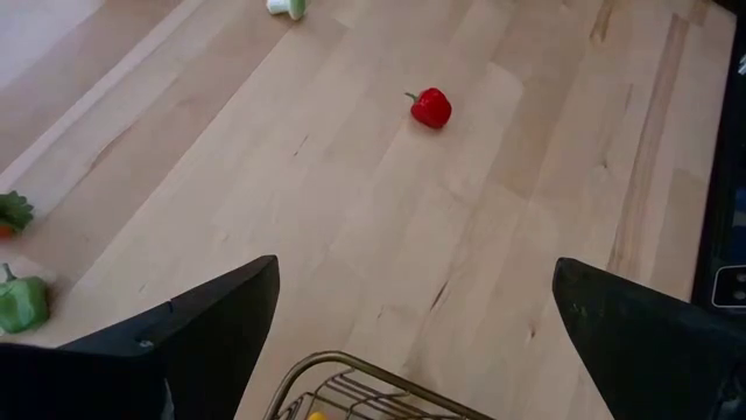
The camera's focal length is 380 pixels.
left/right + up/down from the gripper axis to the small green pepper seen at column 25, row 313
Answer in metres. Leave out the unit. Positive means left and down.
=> +0.230, +0.082
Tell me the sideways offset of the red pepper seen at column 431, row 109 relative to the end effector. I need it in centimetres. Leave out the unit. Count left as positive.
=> -3.9
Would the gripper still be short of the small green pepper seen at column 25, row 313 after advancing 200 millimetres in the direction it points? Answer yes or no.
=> No.
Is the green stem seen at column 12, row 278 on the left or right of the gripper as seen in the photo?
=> left
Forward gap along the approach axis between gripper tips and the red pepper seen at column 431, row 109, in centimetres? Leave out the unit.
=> 25.6
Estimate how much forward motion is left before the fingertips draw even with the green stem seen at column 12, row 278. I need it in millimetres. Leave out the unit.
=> 123
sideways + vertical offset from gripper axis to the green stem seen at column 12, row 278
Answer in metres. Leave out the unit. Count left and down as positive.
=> +0.254, +0.070
